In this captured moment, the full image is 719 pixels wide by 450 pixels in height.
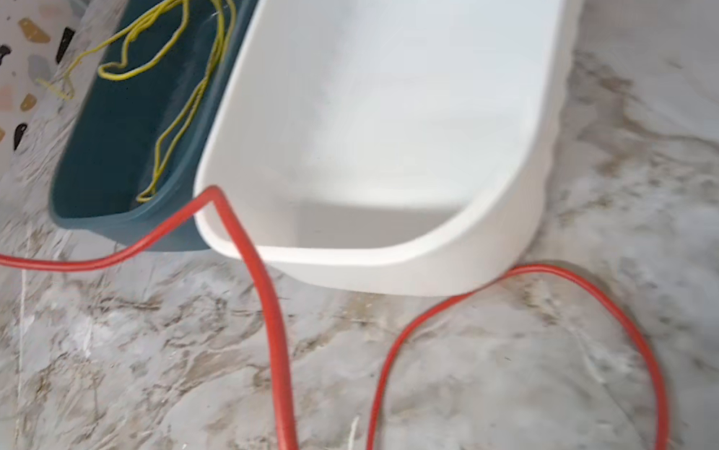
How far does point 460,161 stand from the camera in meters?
0.249

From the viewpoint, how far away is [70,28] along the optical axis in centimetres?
73.0

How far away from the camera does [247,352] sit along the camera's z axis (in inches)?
10.44

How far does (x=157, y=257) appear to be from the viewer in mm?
352

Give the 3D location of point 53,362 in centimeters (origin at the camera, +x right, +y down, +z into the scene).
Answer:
(-24.7, 10.4, 36.4)

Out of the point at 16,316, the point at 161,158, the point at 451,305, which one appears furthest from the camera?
the point at 16,316

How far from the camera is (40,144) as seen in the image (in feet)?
1.884

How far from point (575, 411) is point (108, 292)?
33.4 cm

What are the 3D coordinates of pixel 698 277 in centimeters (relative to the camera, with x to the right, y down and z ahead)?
(11.6, 1.8, 17.8)

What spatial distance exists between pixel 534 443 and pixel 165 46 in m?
0.377

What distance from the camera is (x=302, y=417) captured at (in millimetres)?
229

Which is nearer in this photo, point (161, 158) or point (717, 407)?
point (717, 407)

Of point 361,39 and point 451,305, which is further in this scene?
point 361,39

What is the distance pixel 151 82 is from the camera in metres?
0.410

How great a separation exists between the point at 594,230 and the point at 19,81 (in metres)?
0.769

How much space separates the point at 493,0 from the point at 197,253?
0.747ft

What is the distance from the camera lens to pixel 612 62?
23.2 cm
